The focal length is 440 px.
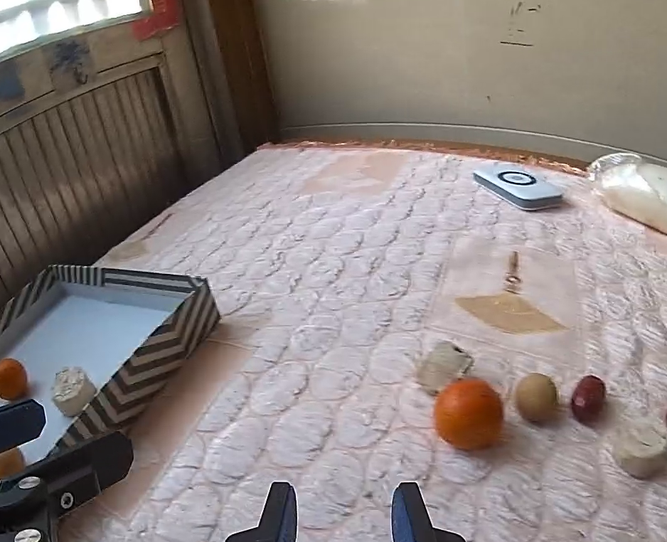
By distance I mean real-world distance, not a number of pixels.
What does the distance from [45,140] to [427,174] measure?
48.7 centimetres

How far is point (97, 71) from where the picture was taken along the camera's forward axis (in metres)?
0.525

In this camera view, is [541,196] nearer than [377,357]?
No

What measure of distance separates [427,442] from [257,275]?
0.205 m

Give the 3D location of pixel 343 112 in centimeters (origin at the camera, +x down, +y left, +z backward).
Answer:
(-31.1, -1.9, -81.2)

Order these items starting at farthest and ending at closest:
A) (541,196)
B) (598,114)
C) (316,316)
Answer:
1. (598,114)
2. (541,196)
3. (316,316)

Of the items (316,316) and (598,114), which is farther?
(598,114)

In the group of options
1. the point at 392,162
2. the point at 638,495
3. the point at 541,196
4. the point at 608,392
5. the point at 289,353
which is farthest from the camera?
the point at 392,162

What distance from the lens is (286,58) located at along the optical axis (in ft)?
2.609

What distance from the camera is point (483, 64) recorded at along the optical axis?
661 millimetres

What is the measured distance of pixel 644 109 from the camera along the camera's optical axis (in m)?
0.564

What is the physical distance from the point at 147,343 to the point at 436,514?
0.608ft

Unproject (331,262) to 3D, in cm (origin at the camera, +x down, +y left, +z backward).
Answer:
(-0.7, 0.1, -35.4)

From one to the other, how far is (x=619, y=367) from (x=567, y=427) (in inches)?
2.58

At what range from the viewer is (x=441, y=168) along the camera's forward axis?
20.04 inches

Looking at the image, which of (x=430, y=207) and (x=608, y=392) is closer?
(x=608, y=392)

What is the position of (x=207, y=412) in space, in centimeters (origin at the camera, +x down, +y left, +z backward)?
(7.8, 7.2, -23.4)

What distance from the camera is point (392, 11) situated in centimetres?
67.3

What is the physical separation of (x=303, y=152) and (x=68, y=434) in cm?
52.9

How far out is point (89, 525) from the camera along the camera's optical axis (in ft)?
0.574

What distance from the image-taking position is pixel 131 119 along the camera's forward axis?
0.612 metres

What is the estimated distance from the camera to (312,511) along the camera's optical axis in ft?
0.572

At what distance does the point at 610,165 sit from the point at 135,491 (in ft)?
1.589
